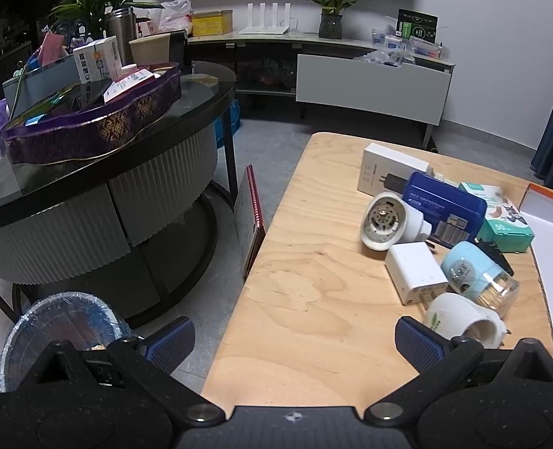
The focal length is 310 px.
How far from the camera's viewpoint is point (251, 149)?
125.2 cm

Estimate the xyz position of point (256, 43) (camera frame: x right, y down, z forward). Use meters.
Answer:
(-0.100, -0.804, 1.207)

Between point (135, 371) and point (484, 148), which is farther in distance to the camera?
point (484, 148)

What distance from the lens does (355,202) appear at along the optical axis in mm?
364

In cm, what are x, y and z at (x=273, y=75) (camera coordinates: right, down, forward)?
(-1.9, -68.8, 132.0)

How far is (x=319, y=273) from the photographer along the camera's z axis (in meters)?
0.280

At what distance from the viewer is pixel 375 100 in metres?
1.104

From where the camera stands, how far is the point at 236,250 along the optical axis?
0.827 m

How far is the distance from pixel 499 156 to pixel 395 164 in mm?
1512

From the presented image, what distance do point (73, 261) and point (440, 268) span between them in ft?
1.648

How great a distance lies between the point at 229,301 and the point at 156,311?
0.172 m

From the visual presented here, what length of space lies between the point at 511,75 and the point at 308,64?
1.129m

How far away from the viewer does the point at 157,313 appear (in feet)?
2.154

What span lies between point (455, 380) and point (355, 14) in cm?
165.4

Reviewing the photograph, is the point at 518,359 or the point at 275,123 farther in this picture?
the point at 275,123

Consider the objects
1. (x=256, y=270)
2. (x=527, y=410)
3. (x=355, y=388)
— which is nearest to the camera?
(x=527, y=410)

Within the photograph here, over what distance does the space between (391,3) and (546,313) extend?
154.0cm

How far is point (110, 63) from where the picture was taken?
438 millimetres

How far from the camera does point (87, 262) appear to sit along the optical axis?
0.438 metres

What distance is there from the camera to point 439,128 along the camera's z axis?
4.996ft

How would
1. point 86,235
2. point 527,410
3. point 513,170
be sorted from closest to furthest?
point 527,410 < point 86,235 < point 513,170

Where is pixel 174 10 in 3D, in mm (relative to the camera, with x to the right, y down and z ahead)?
(-503, -1039, 1182)

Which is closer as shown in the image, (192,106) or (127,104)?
(127,104)
